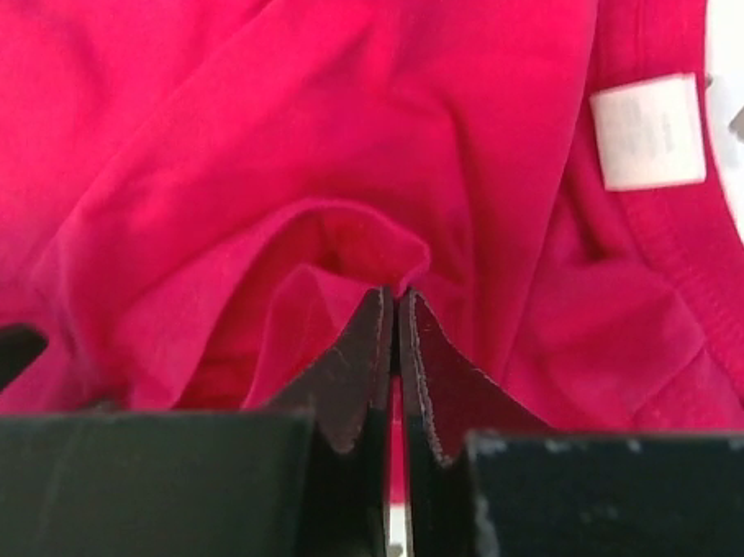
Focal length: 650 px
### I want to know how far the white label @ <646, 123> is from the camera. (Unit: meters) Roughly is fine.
0.16 meters.

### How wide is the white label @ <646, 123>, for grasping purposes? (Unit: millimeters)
25 millimeters.

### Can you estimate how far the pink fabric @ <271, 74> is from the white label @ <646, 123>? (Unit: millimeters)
95 millimeters.

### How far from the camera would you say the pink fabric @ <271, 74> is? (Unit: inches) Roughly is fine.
7 inches.

